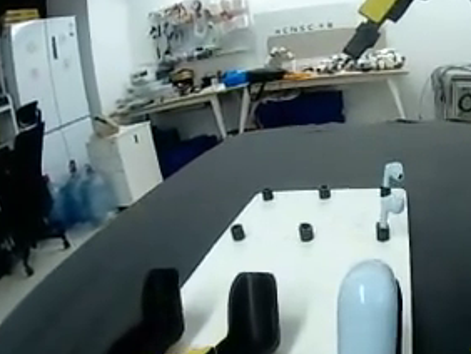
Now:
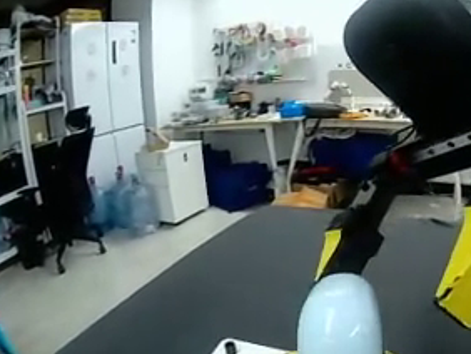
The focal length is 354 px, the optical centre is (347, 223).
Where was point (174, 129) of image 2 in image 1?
[121, 115]
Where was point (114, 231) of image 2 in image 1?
[75, 226]
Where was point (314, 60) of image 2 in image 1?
[252, 30]
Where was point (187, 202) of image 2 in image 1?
[143, 182]
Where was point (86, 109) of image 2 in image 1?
[34, 104]
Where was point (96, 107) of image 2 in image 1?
[43, 103]
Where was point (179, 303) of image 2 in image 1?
[185, 197]
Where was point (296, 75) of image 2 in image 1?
[235, 46]
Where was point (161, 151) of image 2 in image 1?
[112, 136]
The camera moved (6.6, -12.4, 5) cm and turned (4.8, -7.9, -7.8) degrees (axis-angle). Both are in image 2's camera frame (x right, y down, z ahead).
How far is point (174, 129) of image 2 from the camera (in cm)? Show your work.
Match in image 1: (121, 115)
Lens distortion: too large to triangulate
Estimated depth ≈ 309.2 cm
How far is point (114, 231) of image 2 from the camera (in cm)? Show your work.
Match in image 1: (75, 226)
Lens distortion: too large to triangulate
Estimated depth ≈ 256.4 cm
